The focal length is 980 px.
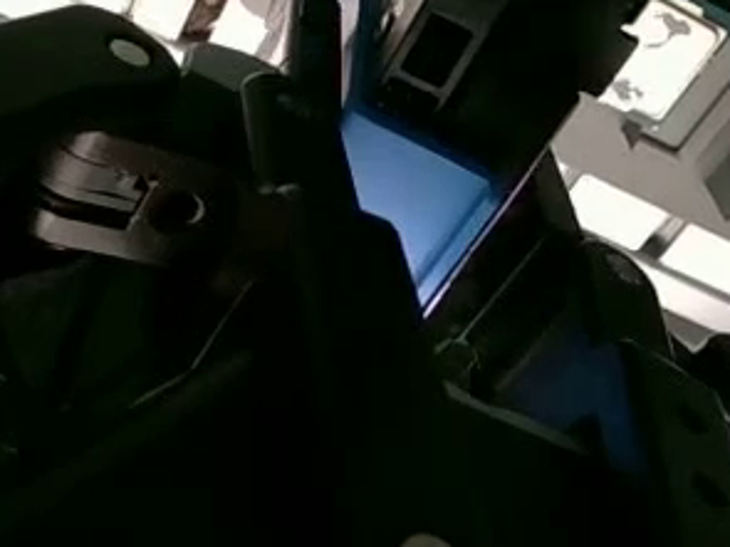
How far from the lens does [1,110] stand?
89mm

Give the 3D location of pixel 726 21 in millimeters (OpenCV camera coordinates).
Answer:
(94, -66, 252)

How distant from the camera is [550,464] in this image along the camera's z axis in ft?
0.304

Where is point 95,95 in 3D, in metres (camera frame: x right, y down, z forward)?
(-0.028, -0.018, 0.098)

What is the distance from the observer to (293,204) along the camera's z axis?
97 millimetres

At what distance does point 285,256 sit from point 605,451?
0.118 feet

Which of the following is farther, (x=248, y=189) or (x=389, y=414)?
(x=248, y=189)

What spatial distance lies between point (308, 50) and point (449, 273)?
0.035 metres

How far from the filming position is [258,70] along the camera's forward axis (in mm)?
127

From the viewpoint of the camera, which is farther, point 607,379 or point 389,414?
point 607,379

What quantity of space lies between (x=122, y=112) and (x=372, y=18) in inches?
1.57

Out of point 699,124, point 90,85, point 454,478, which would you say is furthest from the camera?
point 699,124

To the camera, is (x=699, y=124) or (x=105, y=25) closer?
(x=105, y=25)

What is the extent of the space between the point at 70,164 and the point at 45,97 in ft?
0.035

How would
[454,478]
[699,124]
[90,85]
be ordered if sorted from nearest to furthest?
[454,478] < [90,85] < [699,124]

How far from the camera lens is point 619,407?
0.323ft

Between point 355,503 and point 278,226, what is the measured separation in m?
0.034

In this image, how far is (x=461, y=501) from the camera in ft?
0.242

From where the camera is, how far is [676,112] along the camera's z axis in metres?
0.269

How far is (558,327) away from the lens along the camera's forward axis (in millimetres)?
120

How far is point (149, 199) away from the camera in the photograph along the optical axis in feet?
0.353

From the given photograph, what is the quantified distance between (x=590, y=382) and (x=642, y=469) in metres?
0.018

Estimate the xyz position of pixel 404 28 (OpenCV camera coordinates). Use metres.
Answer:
(0.005, -0.029, 0.112)
